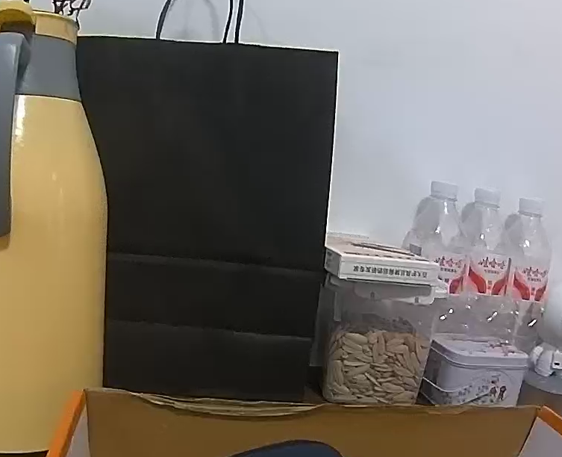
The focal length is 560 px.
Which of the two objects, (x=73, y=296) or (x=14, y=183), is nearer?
(x=14, y=183)

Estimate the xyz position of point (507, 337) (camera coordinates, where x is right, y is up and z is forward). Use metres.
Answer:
(0.275, -0.116, 0.620)

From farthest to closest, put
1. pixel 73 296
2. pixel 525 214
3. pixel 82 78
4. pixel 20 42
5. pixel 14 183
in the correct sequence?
pixel 525 214, pixel 82 78, pixel 73 296, pixel 14 183, pixel 20 42

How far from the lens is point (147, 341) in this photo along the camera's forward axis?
48.1 cm

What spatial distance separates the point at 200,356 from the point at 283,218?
0.144 metres

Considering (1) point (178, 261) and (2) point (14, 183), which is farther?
(1) point (178, 261)

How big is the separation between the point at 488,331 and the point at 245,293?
0.307m

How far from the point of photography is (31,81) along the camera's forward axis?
0.336 m

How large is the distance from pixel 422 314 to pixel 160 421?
11.31 inches

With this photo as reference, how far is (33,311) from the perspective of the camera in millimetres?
328

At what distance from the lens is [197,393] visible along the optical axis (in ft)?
1.609

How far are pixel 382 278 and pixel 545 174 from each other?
0.350 meters

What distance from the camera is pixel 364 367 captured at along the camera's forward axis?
508mm

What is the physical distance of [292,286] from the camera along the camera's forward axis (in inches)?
19.57

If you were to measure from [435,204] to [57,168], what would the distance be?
1.406 ft

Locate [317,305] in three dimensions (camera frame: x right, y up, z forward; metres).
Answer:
(0.034, -0.069, 0.503)

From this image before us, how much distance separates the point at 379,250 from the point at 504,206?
0.242 meters

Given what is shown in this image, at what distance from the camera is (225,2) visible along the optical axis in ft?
1.892

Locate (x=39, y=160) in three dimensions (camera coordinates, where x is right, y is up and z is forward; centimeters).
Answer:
(-15.0, 4.7, 32.9)

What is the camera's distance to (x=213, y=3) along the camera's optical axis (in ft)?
1.884

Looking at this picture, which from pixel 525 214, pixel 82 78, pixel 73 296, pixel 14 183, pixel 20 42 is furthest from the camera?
pixel 525 214

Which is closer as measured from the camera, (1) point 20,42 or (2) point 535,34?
(1) point 20,42

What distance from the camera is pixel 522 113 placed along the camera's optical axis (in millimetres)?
658
